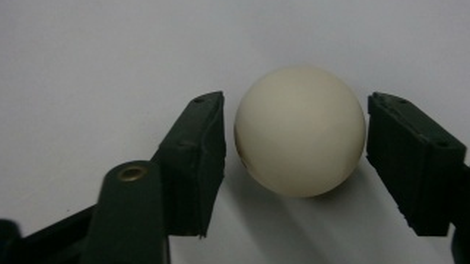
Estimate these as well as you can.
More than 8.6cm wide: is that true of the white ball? no
